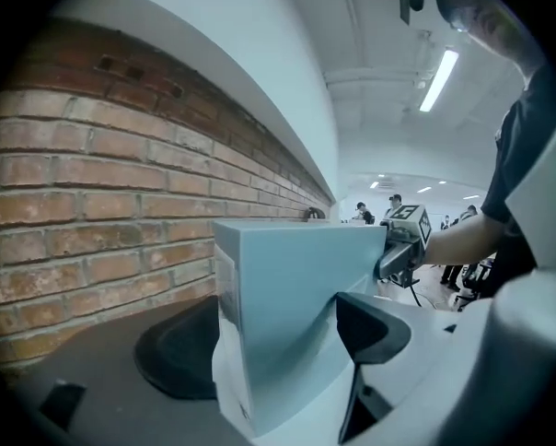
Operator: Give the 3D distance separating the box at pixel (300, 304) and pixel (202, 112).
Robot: About 48 centimetres
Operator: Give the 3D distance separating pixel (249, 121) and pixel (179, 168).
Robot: About 36 centimetres
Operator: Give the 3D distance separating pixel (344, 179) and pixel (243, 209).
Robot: About 292 centimetres
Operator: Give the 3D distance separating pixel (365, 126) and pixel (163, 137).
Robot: About 386 centimetres
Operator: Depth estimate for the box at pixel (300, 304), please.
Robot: About 8 centimetres
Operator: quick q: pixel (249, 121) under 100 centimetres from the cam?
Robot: Yep
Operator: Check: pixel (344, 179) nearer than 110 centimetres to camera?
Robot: Nope
